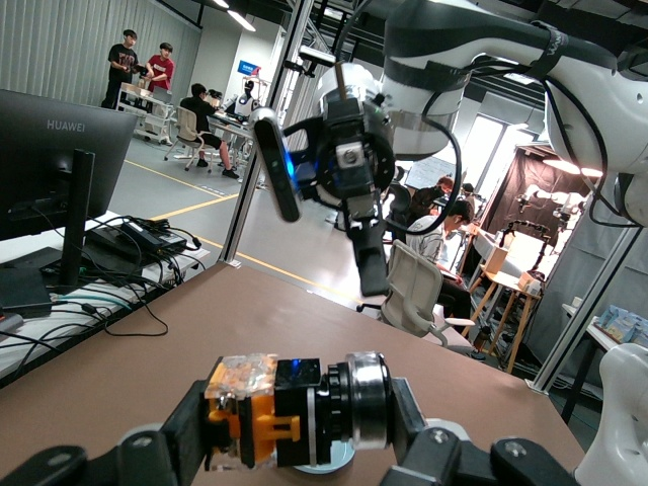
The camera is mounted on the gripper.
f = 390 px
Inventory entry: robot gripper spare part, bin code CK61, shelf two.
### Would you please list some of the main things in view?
Robot arms, a monitor, cables, tables, chairs and people.

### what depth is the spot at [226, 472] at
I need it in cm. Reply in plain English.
That's 62.7 cm.

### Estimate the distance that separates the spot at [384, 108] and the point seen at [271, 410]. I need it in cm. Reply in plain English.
Just about 37.4 cm.

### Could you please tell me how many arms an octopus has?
An octopus has eight arms.

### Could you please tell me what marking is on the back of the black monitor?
The back of the monitor is marked with the word HUAWEI.

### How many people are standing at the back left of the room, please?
Two people are standing at the back left of the room.

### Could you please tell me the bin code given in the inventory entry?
CK61

